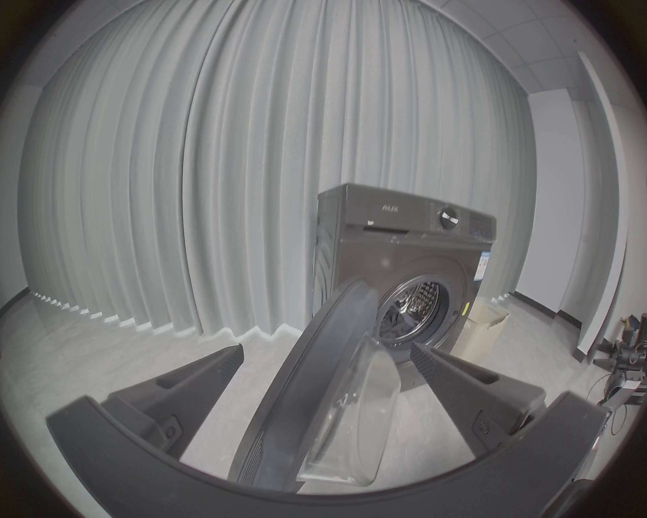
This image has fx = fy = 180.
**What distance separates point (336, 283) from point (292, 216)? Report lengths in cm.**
54.4 cm

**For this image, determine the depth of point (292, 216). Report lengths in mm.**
859 mm

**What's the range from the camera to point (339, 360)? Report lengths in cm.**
13.6 cm

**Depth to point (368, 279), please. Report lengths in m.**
0.430 m

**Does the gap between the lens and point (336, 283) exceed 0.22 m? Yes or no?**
yes

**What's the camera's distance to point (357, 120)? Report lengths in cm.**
74.9 cm

